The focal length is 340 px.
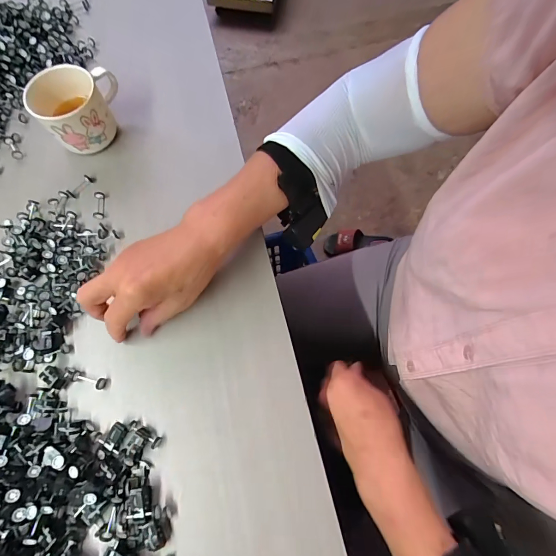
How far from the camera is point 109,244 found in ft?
1.210

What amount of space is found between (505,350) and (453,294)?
61 mm

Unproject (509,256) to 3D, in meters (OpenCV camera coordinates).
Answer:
(0.162, -0.015, 0.239)

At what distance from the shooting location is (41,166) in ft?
1.345

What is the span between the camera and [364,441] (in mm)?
312

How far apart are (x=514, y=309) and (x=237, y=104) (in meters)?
1.302

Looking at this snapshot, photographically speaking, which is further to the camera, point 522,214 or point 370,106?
point 370,106

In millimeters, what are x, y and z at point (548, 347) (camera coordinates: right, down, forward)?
(174, 44, 219)

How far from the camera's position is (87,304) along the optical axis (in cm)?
29.8

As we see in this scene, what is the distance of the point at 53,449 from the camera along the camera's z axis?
0.291 meters

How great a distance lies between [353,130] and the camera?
1.076 feet

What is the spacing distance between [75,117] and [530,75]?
1.307ft

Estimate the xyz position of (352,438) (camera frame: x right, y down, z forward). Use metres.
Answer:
(0.070, 0.150, 0.320)

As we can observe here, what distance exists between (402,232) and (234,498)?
3.390ft

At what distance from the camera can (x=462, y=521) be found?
29.6cm

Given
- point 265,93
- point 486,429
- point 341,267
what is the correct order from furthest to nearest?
point 265,93 > point 341,267 > point 486,429

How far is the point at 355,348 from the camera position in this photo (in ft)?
1.847

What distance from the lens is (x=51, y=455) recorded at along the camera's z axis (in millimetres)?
289

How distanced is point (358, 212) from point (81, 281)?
0.989 meters

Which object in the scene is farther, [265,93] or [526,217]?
[265,93]

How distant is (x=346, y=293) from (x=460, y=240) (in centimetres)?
32.9

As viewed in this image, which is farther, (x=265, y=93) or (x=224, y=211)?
(x=265, y=93)

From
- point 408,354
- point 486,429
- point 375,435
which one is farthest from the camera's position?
point 408,354
